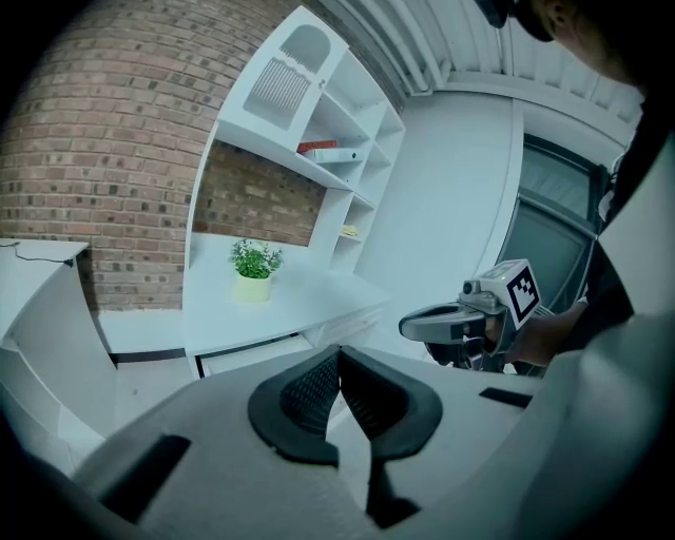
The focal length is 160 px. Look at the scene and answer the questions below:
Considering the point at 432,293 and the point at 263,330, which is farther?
the point at 432,293

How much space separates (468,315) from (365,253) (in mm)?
1275

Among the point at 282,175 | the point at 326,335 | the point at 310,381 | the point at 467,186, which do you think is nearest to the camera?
the point at 310,381

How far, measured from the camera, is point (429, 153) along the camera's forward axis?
104.9 centimetres

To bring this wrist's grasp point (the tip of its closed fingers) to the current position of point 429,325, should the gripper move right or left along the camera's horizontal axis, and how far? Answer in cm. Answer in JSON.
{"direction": "right", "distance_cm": 10.3}

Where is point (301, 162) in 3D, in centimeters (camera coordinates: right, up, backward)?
(-16.0, 46.0, -62.5)

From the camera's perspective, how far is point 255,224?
84.1cm

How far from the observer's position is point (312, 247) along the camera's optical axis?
104.2cm

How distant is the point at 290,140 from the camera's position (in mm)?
486

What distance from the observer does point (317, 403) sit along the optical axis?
0.231 feet

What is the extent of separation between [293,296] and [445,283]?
1031 mm

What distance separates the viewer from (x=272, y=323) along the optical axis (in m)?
0.407

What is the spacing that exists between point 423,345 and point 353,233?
39.48 inches

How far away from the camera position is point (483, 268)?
850mm

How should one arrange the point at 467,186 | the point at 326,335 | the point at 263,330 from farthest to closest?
the point at 467,186, the point at 326,335, the point at 263,330

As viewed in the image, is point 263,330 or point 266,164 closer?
point 263,330

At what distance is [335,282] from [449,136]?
1.489 m

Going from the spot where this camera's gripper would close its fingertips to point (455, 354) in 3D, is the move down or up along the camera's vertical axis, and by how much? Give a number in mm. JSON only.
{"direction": "down", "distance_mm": 80}

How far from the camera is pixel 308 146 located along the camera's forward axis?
59.6cm

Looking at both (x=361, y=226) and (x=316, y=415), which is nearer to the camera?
(x=316, y=415)

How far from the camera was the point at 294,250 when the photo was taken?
1012 mm

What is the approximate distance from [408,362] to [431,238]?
4.029 feet

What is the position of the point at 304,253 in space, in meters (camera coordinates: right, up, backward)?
(-0.219, 0.087, -1.045)

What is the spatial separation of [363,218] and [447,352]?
1021 mm

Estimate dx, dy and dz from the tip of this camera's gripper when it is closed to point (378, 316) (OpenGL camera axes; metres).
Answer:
(0.243, -0.257, -0.832)

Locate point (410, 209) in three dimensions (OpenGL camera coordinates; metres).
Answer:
(0.586, 0.459, -1.168)

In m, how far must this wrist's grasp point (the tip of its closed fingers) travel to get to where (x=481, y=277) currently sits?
0.223
